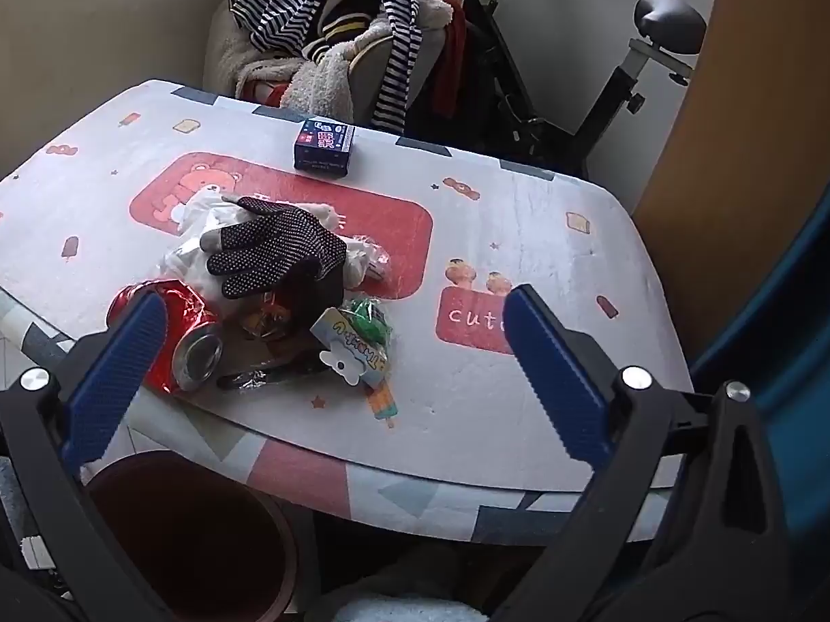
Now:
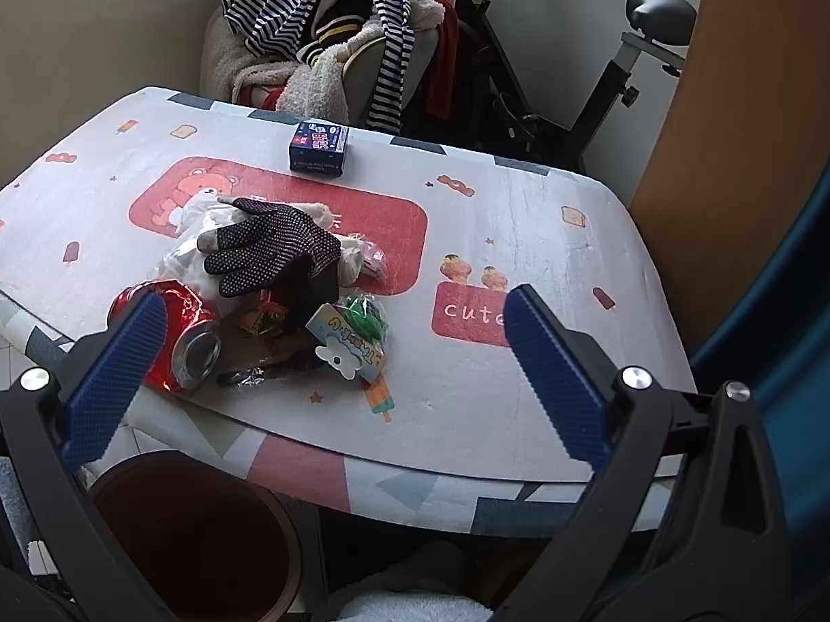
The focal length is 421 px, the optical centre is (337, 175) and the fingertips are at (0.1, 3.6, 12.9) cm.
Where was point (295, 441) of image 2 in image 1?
[296, 446]
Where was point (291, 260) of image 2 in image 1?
[297, 262]
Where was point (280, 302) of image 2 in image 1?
[284, 304]
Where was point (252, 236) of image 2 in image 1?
[257, 236]
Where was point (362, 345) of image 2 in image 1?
[367, 349]
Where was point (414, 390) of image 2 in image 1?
[417, 395]
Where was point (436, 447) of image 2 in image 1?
[439, 454]
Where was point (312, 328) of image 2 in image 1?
[316, 332]
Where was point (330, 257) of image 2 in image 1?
[336, 260]
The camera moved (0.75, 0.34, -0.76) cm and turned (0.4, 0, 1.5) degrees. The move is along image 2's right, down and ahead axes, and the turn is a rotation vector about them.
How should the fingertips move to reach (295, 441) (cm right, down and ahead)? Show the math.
In image 1: (296, 446)
Lens distortion: too large to triangulate
Depth ≈ 29.0 cm
Right of the camera ≈ -3.4 cm
Down from the camera ≈ 21.6 cm
From the fingertips = (right, down, depth) − fingertips = (-3.4, 21.6, 29.0) − (0.1, 3.6, 12.9) = (-3.5, 18.0, 16.1) cm
Would closing now pinch that exact spot? no
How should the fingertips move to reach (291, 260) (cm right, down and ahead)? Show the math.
In image 1: (297, 262)
Lens distortion: small
With the camera's turn undone = (297, 262) rotated by (-0.4, 0, -1.5) degrees = (299, 266)
Shift in x = 299 − 291 = 8 px, too small to triangulate
Depth ≈ 33.2 cm
Right of the camera = (x − centre x) × depth ÷ focal length = (291 − 337) × 33.2 ÷ 421 = -3.6 cm
Down from the camera = (y − centre y) × depth ÷ focal length = (260 − 175) × 33.2 ÷ 421 = 6.7 cm
From the fingertips = (right, down, depth) − fingertips = (-3.6, 6.7, 33.2) − (0.1, 3.6, 12.9) = (-3.7, 3.1, 20.3) cm
Would closing now pinch that exact spot? no
